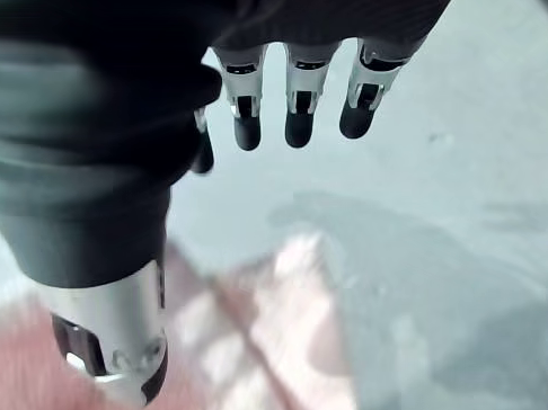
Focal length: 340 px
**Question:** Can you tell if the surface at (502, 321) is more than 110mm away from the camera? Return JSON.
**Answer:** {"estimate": true}

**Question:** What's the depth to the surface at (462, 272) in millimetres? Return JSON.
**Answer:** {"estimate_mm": 278}

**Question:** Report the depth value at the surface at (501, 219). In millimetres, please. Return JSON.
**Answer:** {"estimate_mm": 325}

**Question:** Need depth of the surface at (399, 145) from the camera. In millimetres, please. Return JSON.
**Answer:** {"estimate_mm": 308}

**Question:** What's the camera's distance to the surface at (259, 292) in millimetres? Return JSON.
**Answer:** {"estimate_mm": 201}

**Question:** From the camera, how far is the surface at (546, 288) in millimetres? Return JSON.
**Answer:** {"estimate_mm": 311}

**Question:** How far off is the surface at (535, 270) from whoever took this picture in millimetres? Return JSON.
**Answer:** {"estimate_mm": 315}

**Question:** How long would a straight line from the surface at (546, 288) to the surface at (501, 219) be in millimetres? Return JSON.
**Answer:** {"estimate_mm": 68}

